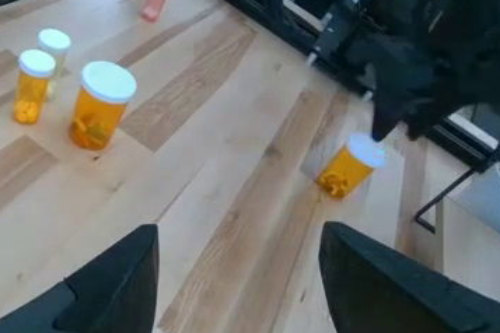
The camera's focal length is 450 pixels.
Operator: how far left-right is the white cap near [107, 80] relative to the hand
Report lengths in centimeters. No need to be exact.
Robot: Looks like 9 cm to the left.
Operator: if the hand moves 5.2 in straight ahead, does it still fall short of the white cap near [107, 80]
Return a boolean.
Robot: true
